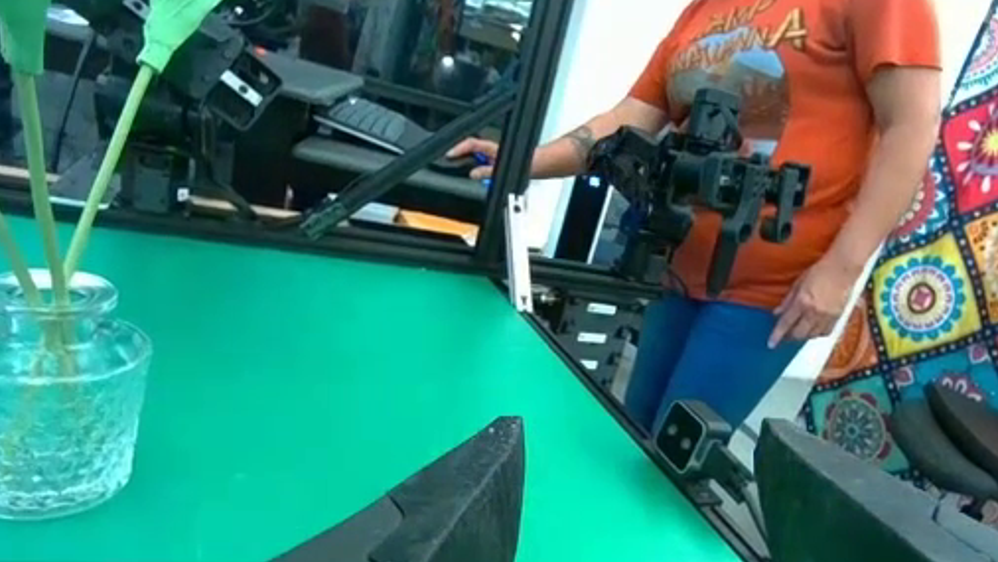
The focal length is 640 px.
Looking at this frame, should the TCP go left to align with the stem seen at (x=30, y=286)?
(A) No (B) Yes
B
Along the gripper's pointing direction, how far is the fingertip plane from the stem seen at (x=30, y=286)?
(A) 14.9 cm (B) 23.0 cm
A
